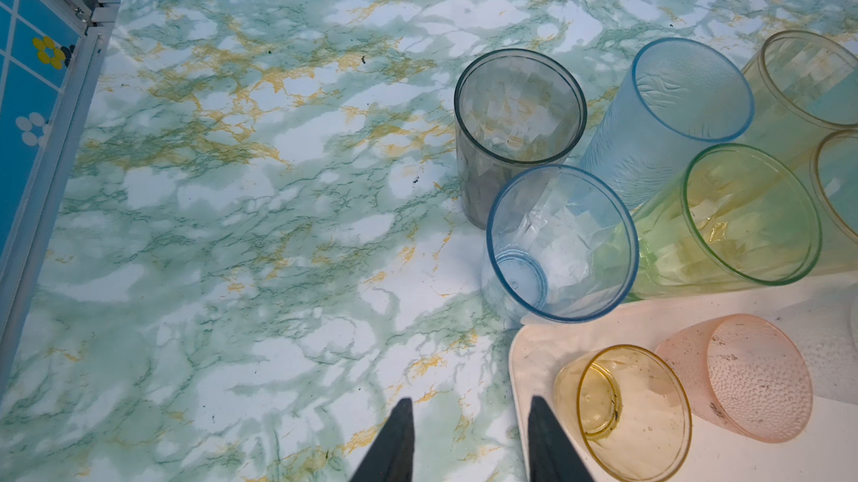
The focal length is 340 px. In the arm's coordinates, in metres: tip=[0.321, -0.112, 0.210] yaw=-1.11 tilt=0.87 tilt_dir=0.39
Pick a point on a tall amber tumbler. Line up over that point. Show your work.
Tall amber tumbler: pixel (813, 86)
Going straight down, the gripper lands at: (445, 388)
Offset right in the picture ≈ 0.283 m
Offset up in the picture ≈ 0.203 m
Picture right, in the arm's axes = (cos(yaw), sin(yaw)) = (cos(-1.11), sin(-1.11)) = (0.445, -0.896)
Picture up, in the arm's axes = (-sin(yaw), cos(yaw)) = (0.896, 0.445)
Move = offset right × picture right + offset up × picture up = 0.283 × (0.445, -0.896) + 0.203 × (0.896, 0.445) = (0.308, -0.163) m
Goal = tip + move = (0.321, -0.112) + (0.308, -0.163) = (0.629, -0.275) m
Length of the move = √(0.308² + (-0.163)²) = 0.348 m
Lined up already (within 0.02 m)? 0.348 ≥ 0.02, so no
